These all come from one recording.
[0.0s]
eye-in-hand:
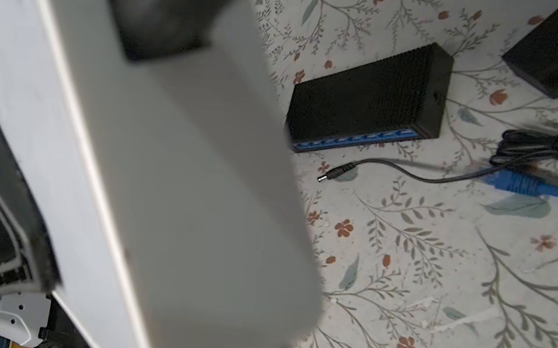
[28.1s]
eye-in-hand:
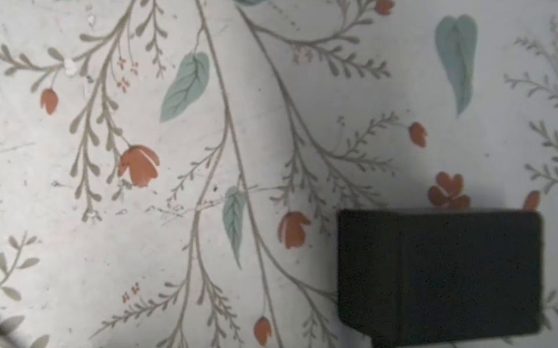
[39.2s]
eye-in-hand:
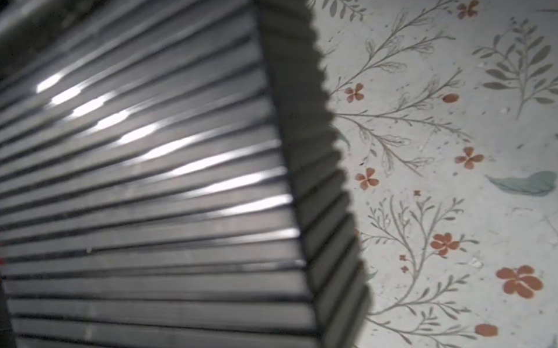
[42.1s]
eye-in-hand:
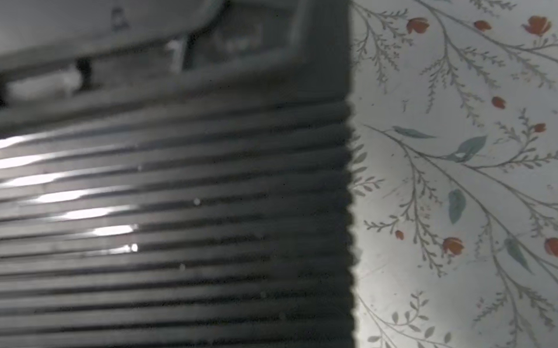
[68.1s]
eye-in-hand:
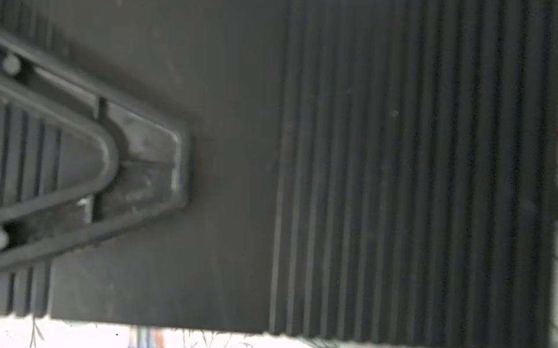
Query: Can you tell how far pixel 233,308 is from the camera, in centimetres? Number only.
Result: 6.9
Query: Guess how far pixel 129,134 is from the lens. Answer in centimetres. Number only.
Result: 6.3
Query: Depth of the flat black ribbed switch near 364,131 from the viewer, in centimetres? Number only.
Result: 8.0
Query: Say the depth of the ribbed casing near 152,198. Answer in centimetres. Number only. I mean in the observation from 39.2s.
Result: 5.3
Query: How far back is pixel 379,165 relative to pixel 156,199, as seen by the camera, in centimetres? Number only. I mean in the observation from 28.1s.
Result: 3.9
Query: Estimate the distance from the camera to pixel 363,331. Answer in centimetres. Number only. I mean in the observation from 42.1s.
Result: 28.5
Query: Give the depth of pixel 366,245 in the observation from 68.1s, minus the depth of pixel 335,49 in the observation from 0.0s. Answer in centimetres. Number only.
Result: -41.4
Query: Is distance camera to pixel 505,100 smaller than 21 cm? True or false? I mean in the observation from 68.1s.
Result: True
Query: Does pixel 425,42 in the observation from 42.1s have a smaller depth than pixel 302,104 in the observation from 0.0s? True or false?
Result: True
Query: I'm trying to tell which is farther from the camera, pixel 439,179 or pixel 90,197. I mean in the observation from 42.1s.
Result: pixel 439,179
